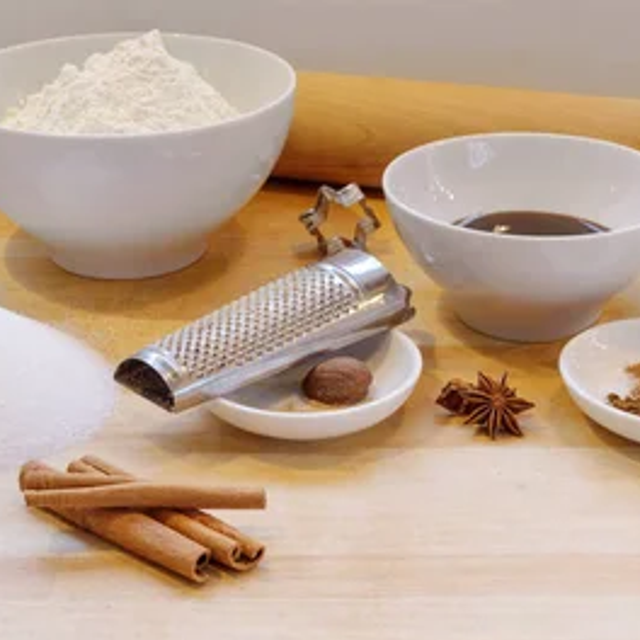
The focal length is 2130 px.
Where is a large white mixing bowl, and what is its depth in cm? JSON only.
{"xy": [122, 168], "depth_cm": 87.1}
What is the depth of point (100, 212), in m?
0.885
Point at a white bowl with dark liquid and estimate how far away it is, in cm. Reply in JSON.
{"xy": [520, 260], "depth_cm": 84.6}
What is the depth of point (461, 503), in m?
0.776
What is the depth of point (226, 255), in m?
0.964
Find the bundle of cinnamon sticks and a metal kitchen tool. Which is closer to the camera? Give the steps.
Bundle of cinnamon sticks: at (149, 515), depth ≈ 75.2 cm
Metal kitchen tool: at (270, 330), depth ≈ 83.2 cm
Depths: 75.2 < 83.2
Closer to the camera: bundle of cinnamon sticks
